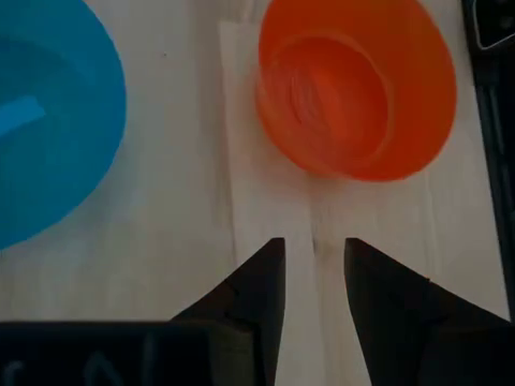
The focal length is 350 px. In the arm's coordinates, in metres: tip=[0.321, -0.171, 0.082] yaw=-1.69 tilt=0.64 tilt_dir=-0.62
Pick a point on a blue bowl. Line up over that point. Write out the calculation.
Blue bowl: at (15, 128)
Where the gripper would land: (250, 262)
Offset right in the image ≈ -0.115 m
Offset up in the image ≈ 0.060 m
Image right, in the arm's axes = (cos(yaw), sin(yaw)) = (cos(-1.69), sin(-1.69)) = (-0.119, -0.993)
Image up, in the arm's axes = (-sin(yaw), cos(yaw)) = (0.993, -0.119)
Move = offset right × image right + offset up × image up = -0.115 × (-0.119, -0.993) + 0.060 × (0.993, -0.119) = (0.073, 0.107) m
Goal = tip + move = (0.321, -0.171) + (0.073, 0.107) = (0.394, -0.064) m
Distance to move = √(0.073² + 0.107²) = 0.130 m
Lined up before moving (within 0.02 m)? 0.130 ≥ 0.02, so no
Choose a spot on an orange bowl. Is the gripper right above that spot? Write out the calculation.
Orange bowl: at (354, 87)
Where the gripper would land: (250, 262)
Offset right in the image ≈ 0.064 m
Offset up in the image ≈ 0.112 m
Image right, in the arm's axes = (cos(yaw), sin(yaw)) = (cos(-1.69), sin(-1.69)) = (-0.119, -0.993)
Image up, in the arm's axes = (-sin(yaw), cos(yaw)) = (0.993, -0.119)
Move = offset right × image right + offset up × image up = 0.064 × (-0.119, -0.993) + 0.112 × (0.993, -0.119) = (0.104, -0.077) m
Goal = tip + move = (0.321, -0.171) + (0.104, -0.077) = (0.425, -0.248) m
Distance to move = √(0.104² + (-0.077)²) = 0.129 m
Lined up (within 0.02 m)? 0.129 ≥ 0.02, so no
